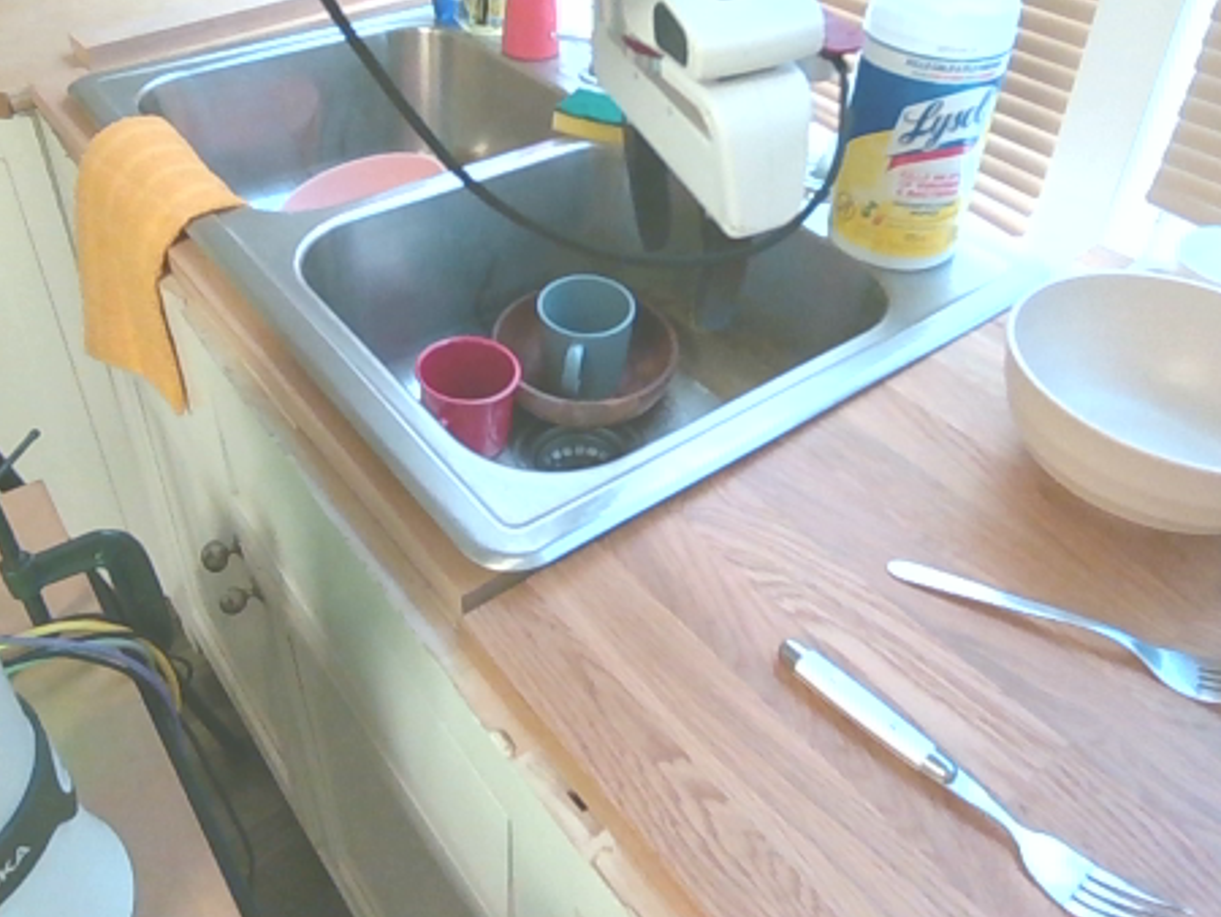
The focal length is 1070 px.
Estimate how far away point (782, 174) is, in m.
0.491
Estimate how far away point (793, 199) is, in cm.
50.0
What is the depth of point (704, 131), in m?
0.511
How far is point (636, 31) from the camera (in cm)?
50.5
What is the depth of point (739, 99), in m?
0.472
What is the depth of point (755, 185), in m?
0.490
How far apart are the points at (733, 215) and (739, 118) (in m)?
0.049
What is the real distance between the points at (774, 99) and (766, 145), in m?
0.020
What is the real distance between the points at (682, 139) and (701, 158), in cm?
2.2
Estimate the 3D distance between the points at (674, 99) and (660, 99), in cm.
1.8
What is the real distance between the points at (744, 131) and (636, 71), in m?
0.121
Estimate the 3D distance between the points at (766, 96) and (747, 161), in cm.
2.9
